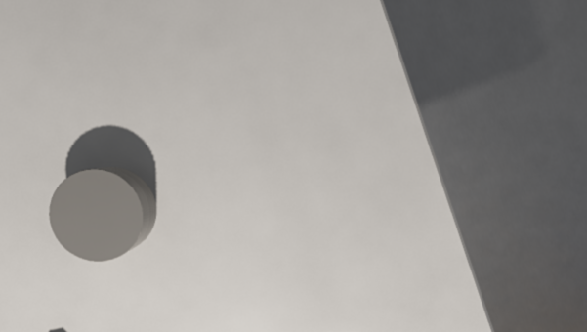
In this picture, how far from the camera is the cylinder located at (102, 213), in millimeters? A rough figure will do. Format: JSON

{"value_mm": 223}

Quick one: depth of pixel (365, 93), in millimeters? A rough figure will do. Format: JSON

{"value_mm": 241}

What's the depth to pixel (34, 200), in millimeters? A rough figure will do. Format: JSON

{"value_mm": 245}

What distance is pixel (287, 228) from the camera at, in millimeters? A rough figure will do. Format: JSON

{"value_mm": 244}

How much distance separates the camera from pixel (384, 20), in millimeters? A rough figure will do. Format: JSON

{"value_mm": 239}

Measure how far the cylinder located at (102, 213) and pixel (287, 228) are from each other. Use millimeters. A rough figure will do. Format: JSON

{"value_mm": 93}

